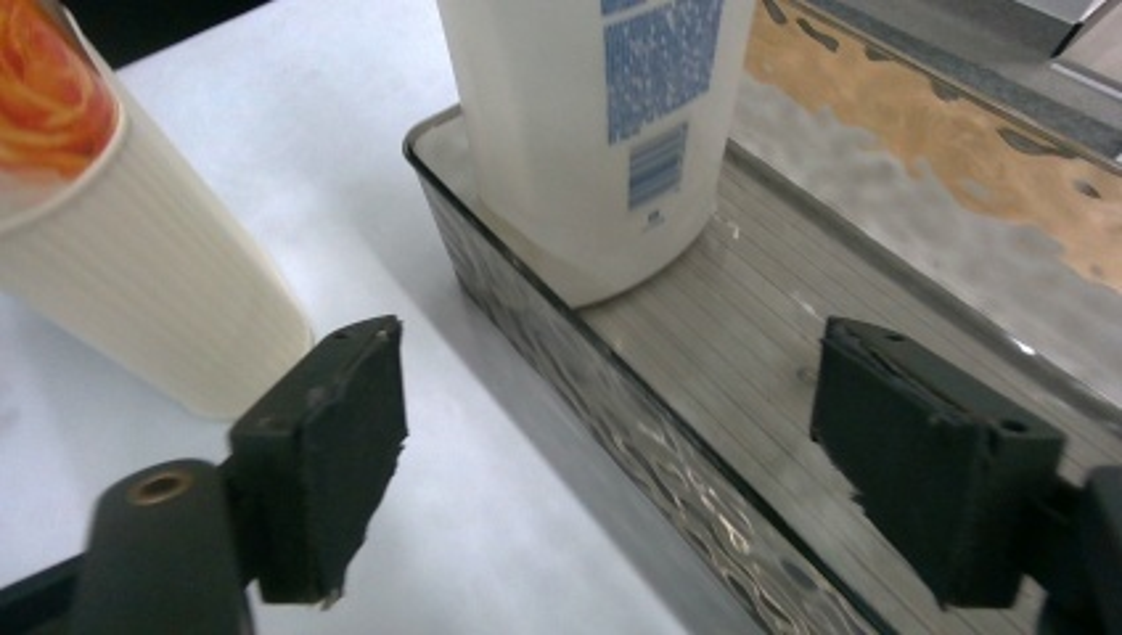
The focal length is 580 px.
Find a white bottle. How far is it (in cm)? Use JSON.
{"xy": [596, 130], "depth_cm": 16.1}
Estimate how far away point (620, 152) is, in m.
0.171
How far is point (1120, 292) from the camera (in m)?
0.180
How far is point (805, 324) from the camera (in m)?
0.227
